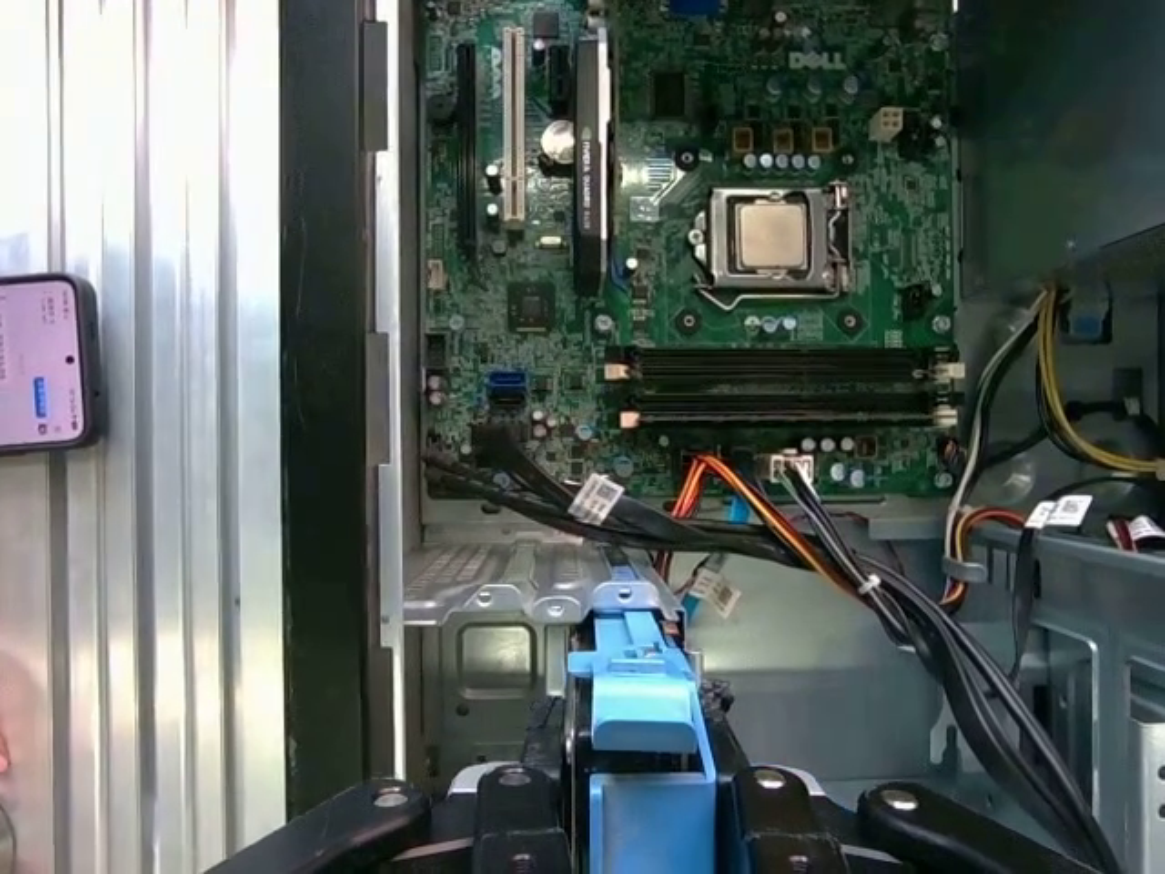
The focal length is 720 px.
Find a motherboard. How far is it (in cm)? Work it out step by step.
Location: (727, 239)
Endpoints: (426, 249), (954, 249)
Size in pixels = 954 − 426 = 528 px
Real size ≈ 24.5 cm
Distance from the camera = focal length × real size ÷ size in pixels = 720 × 24.5 ÷ 528 = 33.4 cm
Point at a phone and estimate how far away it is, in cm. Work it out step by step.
Location: (39, 359)
Endpoints: (52, 274), (52, 448)
Size in pixels = 448 − 274 = 174 px
Real size ≈ 7.9 cm
Distance from the camera = focal length × real size ÷ size in pixels = 720 × 7.9 ÷ 174 = 32.7 cm
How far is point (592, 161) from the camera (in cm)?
25.8
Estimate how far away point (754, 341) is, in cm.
33.0
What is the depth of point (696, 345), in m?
0.329
